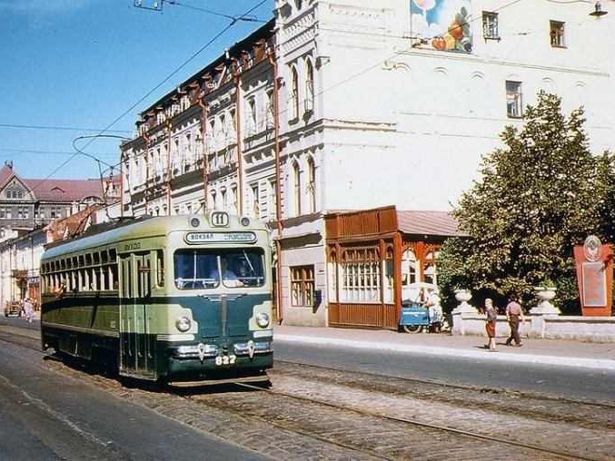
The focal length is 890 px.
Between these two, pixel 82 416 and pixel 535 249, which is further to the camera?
pixel 535 249

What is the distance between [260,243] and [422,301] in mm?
18064

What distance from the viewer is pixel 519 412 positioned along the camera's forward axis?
12.0 meters

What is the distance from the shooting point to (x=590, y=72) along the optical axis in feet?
141

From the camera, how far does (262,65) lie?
41817 mm

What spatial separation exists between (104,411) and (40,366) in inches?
364

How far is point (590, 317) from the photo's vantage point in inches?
944

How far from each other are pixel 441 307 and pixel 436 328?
904mm

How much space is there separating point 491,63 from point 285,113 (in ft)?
31.6

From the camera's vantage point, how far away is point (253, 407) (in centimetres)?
1285

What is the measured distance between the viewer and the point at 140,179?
62.6 m

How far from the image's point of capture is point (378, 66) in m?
37.9

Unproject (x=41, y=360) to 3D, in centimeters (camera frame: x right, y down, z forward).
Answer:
(-693, 339, 2312)

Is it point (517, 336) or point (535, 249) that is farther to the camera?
point (535, 249)

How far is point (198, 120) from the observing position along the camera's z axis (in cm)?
5038

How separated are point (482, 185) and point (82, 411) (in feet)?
66.4

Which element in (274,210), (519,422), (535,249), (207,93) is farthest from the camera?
(207,93)

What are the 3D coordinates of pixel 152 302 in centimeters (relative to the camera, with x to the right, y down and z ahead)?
(-255, 119, 1460)

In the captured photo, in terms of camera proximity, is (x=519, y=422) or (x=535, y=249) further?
(x=535, y=249)

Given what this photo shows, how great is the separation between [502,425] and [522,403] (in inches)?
86.5

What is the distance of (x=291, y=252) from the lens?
130 feet

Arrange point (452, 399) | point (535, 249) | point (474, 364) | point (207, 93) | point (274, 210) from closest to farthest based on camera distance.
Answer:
point (452, 399) < point (474, 364) < point (535, 249) < point (274, 210) < point (207, 93)

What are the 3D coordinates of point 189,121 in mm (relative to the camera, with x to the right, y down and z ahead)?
(-6881, -6378, 51873)
